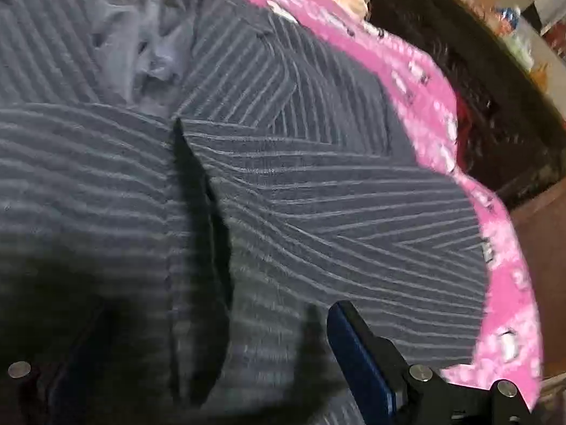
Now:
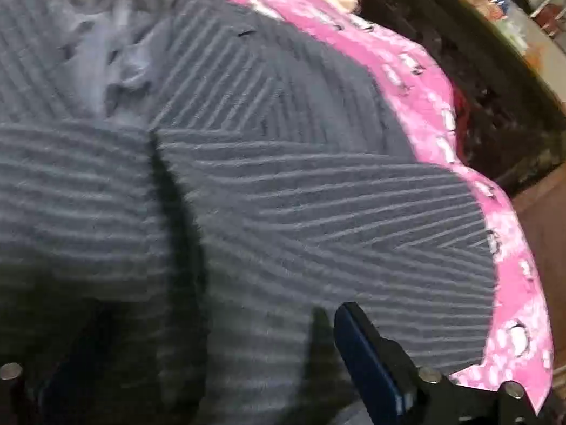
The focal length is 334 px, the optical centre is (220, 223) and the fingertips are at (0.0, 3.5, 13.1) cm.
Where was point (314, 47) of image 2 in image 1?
[327, 51]
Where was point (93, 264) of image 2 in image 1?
[115, 240]
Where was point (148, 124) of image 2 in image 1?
[171, 114]
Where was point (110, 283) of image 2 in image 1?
[131, 259]
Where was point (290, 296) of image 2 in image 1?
[302, 280]
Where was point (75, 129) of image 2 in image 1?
[104, 112]
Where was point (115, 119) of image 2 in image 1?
[141, 107]
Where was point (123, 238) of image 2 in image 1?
[146, 217]
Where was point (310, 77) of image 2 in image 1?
[322, 80]
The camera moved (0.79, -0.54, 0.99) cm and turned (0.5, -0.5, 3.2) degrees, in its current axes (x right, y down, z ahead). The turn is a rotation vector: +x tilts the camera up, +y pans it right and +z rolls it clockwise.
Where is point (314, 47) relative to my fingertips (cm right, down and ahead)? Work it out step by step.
In image 1: (327, 51)
Lens distortion: too large to triangulate
Depth by eye ≈ 20.8 cm
Right of the camera ≈ 6.7 cm
Down from the camera ≈ -12.5 cm
Offset = (right, down, depth) - fingertips = (6.7, -12.5, 20.8) - (0.0, 3.5, 13.1) = (6.7, -16.0, 7.7) cm
Would closing now pinch that exact spot? no
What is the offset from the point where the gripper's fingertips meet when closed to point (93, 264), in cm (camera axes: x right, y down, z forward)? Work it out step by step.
In image 1: (115, 240)
Lens distortion: too large to triangulate
Depth by eye ≈ 11.5 cm
Right of the camera ≈ -4.6 cm
Down from the camera ≈ 1.5 cm
Offset = (right, down, depth) - fingertips = (-4.6, 1.5, 11.5) - (0.0, 3.5, 13.1) = (-4.6, -2.0, -1.6) cm
Would closing now pinch that exact spot? no
